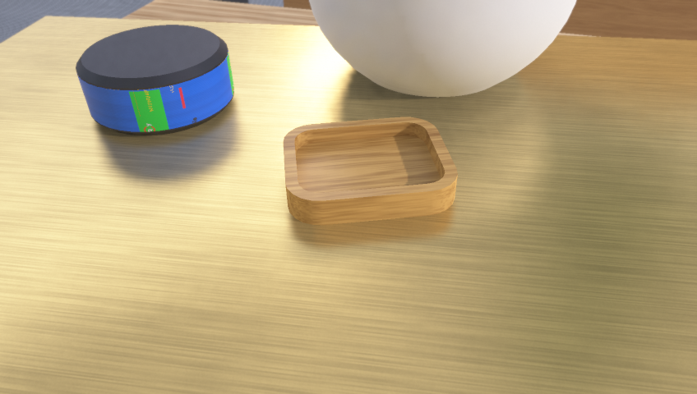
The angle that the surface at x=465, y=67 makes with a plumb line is 27°.
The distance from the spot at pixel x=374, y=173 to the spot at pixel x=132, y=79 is 5.4 inches.
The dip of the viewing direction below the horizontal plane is 37°.
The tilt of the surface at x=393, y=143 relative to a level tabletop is 0°.
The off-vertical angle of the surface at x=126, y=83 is 45°.
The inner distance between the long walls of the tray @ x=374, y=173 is 2.2 inches.
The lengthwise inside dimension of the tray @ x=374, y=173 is 2.7 inches.
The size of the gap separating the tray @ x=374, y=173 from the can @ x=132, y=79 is 2.3 inches.
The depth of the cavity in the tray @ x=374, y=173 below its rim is 0.3 inches.
